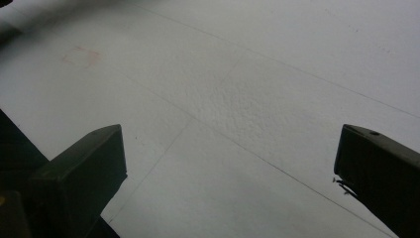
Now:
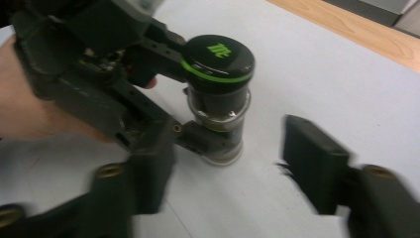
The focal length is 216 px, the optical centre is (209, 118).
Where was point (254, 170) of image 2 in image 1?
out of view
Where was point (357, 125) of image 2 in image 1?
out of view
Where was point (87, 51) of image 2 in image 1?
out of view
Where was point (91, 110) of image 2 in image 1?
out of view
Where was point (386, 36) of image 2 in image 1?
out of view
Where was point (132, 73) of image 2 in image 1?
out of view
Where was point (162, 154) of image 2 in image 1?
on the gripper
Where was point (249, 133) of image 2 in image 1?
out of view
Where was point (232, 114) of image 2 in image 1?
out of view
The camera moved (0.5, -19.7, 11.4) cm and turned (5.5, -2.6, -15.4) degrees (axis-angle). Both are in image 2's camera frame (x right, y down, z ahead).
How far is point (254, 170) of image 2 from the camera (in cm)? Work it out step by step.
Match in image 1: out of view, so can't triangulate
Estimated depth ≈ 19.2 cm
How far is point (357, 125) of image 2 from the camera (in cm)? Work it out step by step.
Match in image 1: out of view, so can't triangulate
Estimated depth ≈ 21.2 cm
